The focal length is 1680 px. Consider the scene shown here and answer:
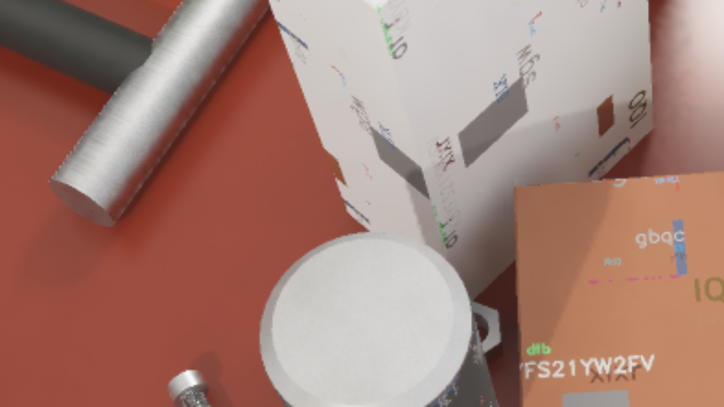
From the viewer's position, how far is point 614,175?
57.2cm

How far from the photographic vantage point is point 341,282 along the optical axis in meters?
0.417

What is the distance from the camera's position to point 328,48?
464 mm

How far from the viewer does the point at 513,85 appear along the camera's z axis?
1.589 ft

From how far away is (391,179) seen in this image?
509 millimetres

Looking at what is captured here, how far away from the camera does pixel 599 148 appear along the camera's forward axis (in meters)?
0.555

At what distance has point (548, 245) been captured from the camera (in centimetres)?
50.1

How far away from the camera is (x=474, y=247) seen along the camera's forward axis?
1.748 feet

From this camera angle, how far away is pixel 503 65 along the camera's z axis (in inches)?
18.62
